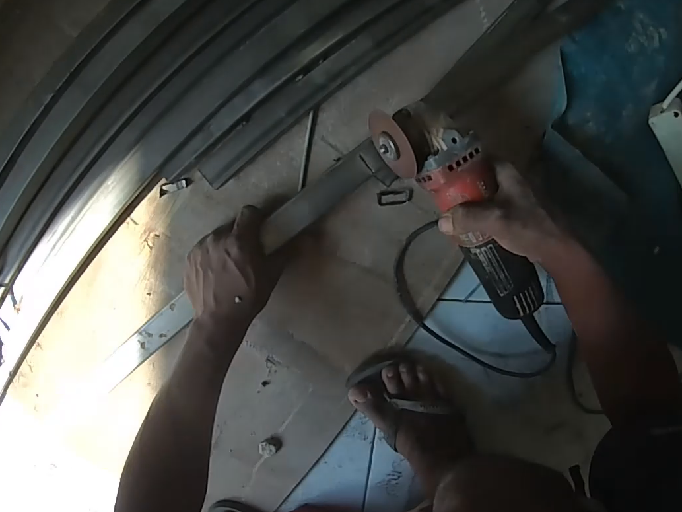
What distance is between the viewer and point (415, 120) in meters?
0.342

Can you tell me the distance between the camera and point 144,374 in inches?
18.75

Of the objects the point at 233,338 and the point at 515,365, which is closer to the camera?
the point at 233,338

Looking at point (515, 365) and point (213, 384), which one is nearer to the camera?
point (213, 384)

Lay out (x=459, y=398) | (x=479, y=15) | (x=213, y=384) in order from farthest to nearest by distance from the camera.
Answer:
(x=459, y=398) > (x=479, y=15) > (x=213, y=384)

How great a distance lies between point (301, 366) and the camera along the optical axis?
0.488 meters

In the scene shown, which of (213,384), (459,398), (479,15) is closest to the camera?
(213,384)

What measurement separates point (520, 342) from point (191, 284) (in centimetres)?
42.7

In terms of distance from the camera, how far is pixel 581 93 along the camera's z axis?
417mm

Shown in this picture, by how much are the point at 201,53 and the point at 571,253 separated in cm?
42.4

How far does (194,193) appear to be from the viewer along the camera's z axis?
43.6 cm

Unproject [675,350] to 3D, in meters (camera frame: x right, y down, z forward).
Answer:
(0.593, 0.197, 0.540)

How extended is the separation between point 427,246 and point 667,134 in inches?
15.65

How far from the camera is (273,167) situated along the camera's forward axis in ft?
1.430

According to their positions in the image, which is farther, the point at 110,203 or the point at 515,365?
the point at 515,365

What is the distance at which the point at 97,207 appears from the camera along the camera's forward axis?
15.80 inches

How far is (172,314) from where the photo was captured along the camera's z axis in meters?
0.442

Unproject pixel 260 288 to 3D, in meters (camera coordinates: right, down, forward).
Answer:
(-0.083, 0.034, 0.411)

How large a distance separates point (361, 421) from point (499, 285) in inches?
10.92

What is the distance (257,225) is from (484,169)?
23.0 centimetres

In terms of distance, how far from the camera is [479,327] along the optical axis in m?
0.506

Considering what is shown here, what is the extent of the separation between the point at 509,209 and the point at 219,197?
302 mm

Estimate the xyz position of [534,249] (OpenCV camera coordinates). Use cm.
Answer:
(17.2, -0.3, 33.4)
